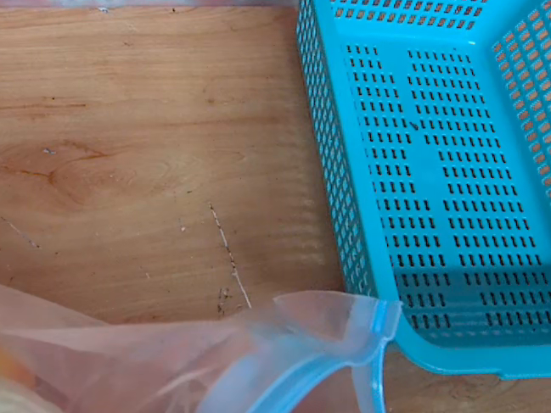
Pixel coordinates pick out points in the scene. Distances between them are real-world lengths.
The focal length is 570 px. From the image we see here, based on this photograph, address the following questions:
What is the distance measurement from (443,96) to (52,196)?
36.2cm

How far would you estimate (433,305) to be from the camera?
44.9cm

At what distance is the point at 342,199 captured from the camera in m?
0.41

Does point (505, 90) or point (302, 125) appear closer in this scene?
point (302, 125)

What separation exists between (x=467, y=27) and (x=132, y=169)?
0.36 m

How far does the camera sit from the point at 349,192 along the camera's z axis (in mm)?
387

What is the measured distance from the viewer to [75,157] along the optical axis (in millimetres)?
412

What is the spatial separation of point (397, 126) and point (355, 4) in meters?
0.11

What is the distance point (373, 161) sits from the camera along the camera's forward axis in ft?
1.62

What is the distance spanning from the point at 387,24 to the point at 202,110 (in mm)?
206

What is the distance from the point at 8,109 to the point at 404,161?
32.4cm

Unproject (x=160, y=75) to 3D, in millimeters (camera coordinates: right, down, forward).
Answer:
(-98, -102, 469)

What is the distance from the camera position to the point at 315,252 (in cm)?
44.2

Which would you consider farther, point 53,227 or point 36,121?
point 36,121

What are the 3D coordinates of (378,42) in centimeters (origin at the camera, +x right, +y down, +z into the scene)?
(9.3, -14.5, 56.0)

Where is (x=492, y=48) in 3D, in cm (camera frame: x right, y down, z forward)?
(20.6, -14.3, 58.7)

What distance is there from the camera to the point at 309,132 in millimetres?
491

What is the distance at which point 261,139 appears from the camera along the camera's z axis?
47.2cm

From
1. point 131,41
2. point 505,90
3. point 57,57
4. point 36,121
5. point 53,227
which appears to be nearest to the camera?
point 53,227

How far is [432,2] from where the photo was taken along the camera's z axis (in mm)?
554

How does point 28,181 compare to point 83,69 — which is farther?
point 83,69

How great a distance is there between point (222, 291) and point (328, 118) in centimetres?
13.9

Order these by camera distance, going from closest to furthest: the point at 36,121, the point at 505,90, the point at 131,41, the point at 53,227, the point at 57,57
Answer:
the point at 53,227 → the point at 36,121 → the point at 57,57 → the point at 131,41 → the point at 505,90
